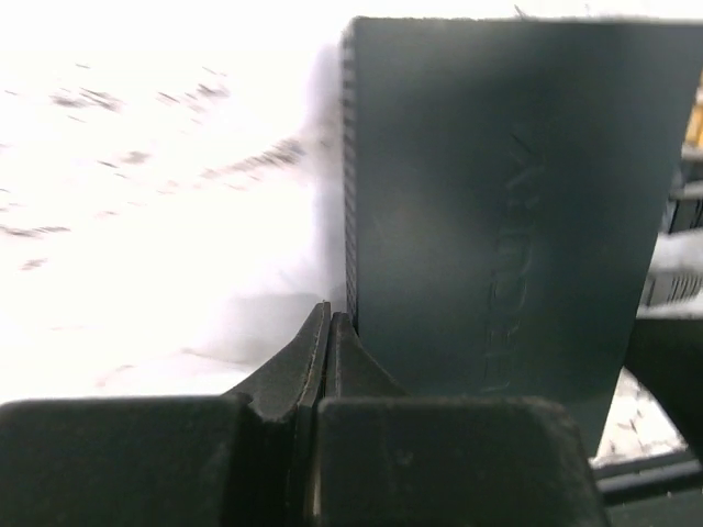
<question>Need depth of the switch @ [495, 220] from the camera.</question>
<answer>The distance from the camera to the switch @ [495, 220] is 125mm.</answer>
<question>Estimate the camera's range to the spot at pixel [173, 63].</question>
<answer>Seen from the camera, the spot at pixel [173, 63] lies at a depth of 119mm.</answer>
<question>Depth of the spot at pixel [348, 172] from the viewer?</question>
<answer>The distance between the lens and the spot at pixel [348, 172] is 125mm.</answer>
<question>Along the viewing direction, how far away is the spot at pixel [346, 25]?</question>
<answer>In this image, the depth of the spot at pixel [346, 25] is roughly 122mm.</answer>
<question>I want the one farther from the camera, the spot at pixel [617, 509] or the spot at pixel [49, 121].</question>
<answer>Comparing how far the spot at pixel [617, 509] and the spot at pixel [49, 121] are from the camera, the farther is the spot at pixel [617, 509].</answer>
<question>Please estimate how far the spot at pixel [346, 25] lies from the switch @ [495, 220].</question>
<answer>Between the spot at pixel [346, 25] and the switch @ [495, 220], the distance is 71mm.</answer>
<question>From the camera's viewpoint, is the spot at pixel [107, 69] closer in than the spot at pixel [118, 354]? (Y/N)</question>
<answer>Y.</answer>
